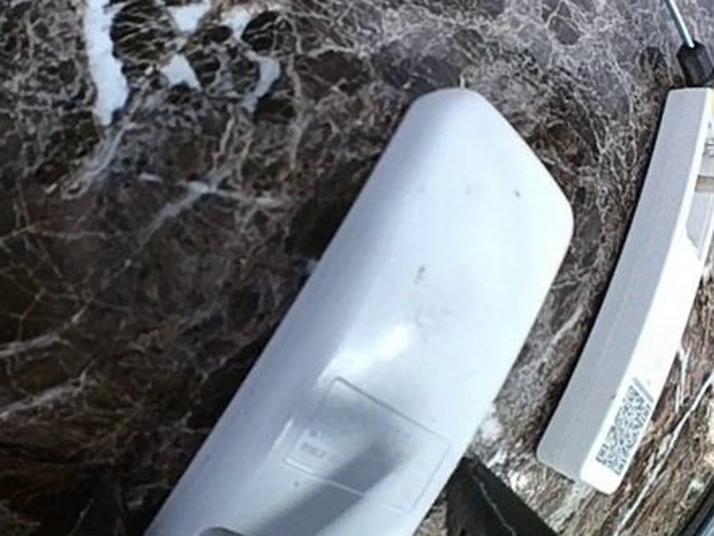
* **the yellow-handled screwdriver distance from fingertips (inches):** 8.3
